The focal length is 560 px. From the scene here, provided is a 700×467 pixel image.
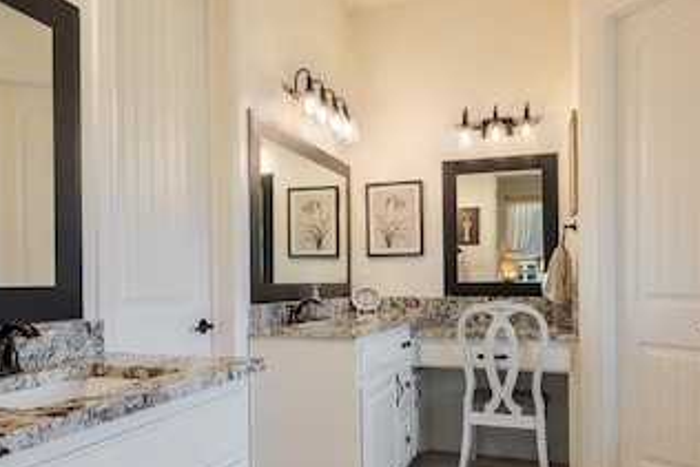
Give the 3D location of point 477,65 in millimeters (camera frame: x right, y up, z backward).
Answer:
(793, 1042, -3629)

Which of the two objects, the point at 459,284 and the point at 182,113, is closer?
the point at 182,113

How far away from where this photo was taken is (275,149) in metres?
2.78

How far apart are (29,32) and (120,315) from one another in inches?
32.7

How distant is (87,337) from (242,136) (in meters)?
1.18

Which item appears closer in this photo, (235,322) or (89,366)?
(89,366)

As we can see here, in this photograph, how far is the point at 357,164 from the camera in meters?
3.80

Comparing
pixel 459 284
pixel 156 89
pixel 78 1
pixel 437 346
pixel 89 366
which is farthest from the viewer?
pixel 459 284

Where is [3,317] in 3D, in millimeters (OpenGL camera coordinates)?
(-826, -204, -1285)

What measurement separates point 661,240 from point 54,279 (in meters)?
2.45

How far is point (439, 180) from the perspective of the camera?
363 cm

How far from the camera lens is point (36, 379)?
1.21 metres

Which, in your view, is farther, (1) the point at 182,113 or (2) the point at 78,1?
(1) the point at 182,113

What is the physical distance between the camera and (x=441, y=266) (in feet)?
11.7

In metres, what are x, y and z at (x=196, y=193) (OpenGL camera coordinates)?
(-0.63, 0.15, -2.25)

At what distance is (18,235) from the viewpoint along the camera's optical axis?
137 cm

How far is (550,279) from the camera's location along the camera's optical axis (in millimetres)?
3174

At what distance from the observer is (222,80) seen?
239 centimetres

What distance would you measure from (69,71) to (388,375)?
1.79m

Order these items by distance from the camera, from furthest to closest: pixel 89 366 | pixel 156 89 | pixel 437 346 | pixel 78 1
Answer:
pixel 437 346, pixel 156 89, pixel 78 1, pixel 89 366

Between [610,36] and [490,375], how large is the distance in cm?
172

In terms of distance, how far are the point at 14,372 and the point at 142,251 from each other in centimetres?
73

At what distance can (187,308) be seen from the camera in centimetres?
213
